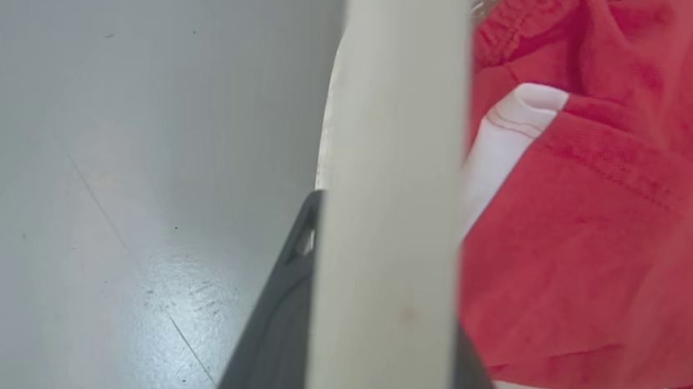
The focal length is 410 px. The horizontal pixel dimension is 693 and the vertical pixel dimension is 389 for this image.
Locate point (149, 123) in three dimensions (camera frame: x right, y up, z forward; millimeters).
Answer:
(-99, 36, 203)

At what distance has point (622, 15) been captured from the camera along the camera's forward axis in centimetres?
14.3

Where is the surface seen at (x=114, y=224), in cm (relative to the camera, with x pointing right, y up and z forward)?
(-11.2, -1.5, 20.0)

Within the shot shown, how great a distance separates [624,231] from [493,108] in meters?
0.06

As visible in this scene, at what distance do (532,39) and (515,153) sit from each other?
45mm

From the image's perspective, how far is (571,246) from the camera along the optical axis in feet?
0.47

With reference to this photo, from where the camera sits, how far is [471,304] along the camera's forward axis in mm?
148

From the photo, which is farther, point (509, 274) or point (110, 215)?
point (110, 215)

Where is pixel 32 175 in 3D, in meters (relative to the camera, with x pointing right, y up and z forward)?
(-0.152, 0.009, 0.197)

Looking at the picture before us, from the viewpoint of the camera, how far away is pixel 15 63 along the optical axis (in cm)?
19.1

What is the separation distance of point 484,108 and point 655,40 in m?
0.07

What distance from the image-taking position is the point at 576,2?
0.449 ft

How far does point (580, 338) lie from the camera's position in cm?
15.2

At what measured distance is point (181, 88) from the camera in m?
0.20

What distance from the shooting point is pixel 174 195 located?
203mm

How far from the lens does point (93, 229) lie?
0.652 ft

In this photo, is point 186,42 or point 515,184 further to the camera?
point 186,42

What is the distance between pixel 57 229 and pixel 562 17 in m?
0.24

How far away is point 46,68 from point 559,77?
0.764 ft
